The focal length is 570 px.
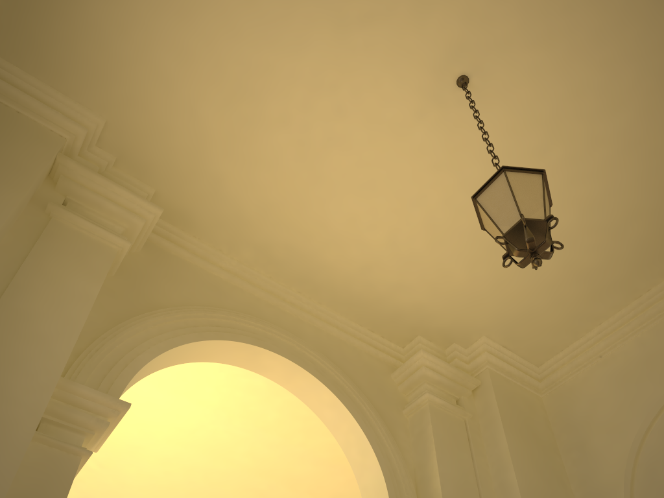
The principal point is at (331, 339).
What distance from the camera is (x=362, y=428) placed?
582cm

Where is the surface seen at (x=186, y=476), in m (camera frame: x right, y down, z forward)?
(-2.42, 2.28, 9.42)

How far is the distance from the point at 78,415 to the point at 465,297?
169 inches

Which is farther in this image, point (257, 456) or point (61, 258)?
point (257, 456)

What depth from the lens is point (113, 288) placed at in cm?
505

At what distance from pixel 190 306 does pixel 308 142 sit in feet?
6.17

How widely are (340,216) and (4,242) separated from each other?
3.00m

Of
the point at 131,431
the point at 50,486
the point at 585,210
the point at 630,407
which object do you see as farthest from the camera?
the point at 131,431

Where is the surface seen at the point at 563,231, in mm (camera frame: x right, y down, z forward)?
(2395, -1120, 5866)

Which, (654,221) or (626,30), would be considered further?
(654,221)

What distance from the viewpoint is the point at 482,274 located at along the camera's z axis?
6.27 metres

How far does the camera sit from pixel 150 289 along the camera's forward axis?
17.4 ft

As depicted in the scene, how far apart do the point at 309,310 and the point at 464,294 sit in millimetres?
1777

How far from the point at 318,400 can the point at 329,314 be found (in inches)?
44.4

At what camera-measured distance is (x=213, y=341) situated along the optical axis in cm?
531

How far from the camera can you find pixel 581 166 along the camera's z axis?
5.36m

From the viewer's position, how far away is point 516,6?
174 inches

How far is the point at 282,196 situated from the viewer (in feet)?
18.3

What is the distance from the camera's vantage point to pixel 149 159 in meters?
5.32

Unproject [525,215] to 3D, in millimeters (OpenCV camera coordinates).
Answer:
(1066, -683, 3127)

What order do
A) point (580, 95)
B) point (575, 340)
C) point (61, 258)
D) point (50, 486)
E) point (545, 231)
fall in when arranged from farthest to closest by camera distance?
point (575, 340)
point (580, 95)
point (61, 258)
point (50, 486)
point (545, 231)

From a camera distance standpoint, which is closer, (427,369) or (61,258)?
(61,258)

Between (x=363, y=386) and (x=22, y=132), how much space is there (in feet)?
13.2
